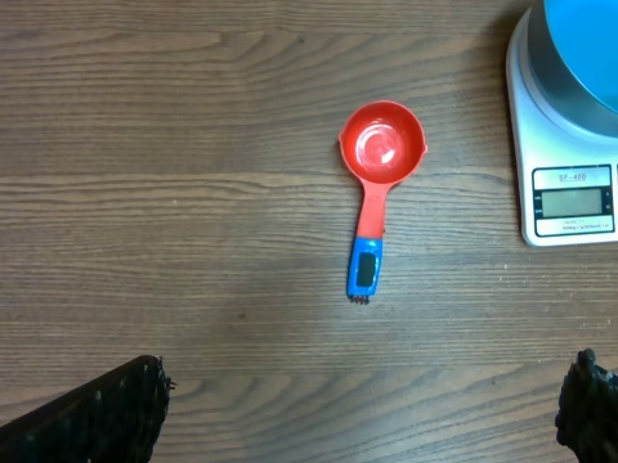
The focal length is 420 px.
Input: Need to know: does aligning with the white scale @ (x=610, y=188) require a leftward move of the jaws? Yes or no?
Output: No.
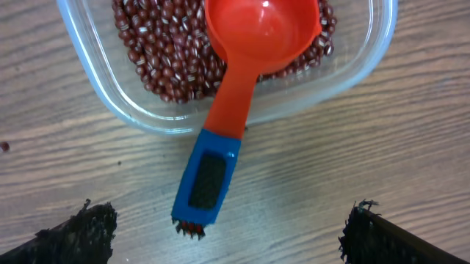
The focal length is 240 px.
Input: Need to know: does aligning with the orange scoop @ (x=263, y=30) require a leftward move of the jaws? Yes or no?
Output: No.
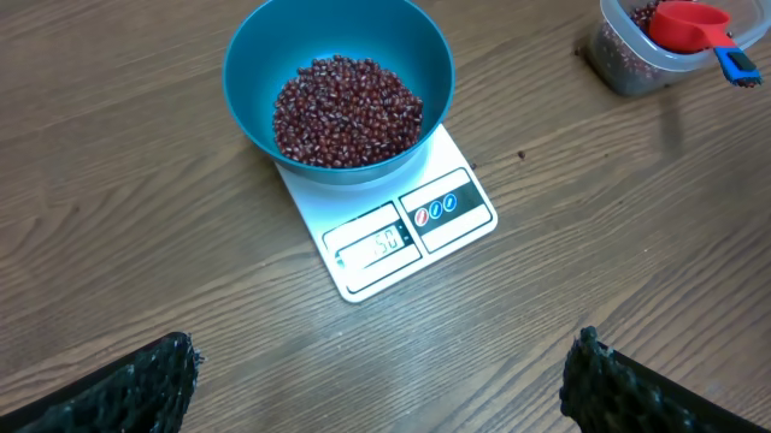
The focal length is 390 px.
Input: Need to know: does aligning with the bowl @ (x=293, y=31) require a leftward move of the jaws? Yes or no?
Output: Yes.
